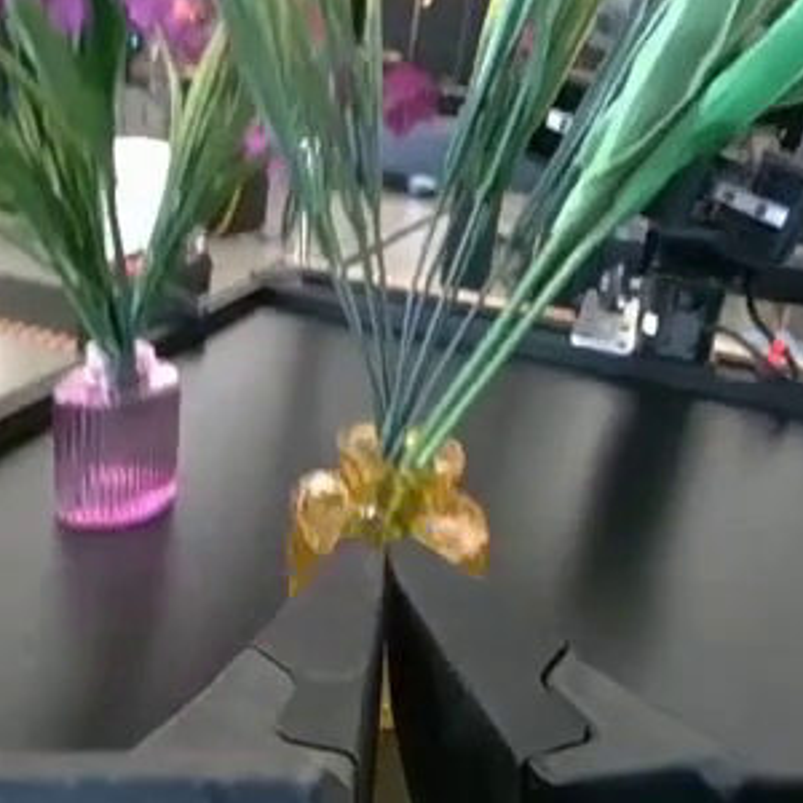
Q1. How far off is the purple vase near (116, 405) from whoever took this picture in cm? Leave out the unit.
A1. 40.8

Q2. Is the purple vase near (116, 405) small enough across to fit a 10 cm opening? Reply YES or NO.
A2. YES

